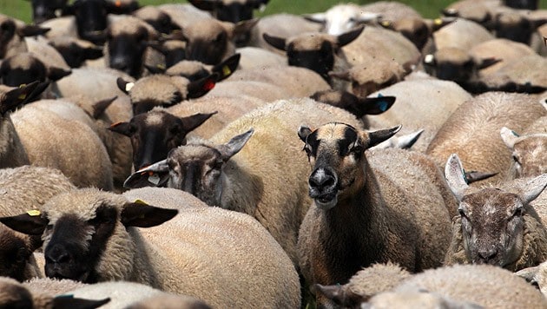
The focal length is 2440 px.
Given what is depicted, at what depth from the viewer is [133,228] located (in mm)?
11617

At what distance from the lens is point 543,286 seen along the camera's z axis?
11.2 metres

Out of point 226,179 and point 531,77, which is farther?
point 531,77

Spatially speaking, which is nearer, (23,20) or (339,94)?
(339,94)

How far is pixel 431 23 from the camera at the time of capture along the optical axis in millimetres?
36219

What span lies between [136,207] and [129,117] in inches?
444

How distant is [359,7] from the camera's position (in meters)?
37.0

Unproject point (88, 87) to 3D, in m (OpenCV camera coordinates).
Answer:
(-1.95, -0.71, 25.66)

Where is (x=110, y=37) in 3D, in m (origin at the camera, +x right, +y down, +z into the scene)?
(-1.96, -1.41, 29.33)

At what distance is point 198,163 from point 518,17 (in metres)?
21.9

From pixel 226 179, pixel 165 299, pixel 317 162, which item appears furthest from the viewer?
pixel 226 179

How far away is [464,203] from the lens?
516 inches

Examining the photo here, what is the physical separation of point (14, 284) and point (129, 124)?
971 cm

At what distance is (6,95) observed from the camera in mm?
16859

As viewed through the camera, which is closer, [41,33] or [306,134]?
[306,134]

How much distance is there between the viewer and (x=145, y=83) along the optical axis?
2172cm

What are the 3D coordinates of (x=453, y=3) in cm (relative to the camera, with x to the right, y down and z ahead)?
(400, -335, 5409)

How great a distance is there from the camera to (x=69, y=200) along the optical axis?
11359mm

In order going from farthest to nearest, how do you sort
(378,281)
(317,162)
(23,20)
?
(23,20), (317,162), (378,281)

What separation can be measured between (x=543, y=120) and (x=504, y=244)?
5631 mm

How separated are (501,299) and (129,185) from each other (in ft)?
24.0

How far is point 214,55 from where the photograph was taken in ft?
94.4

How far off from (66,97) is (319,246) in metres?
9.15
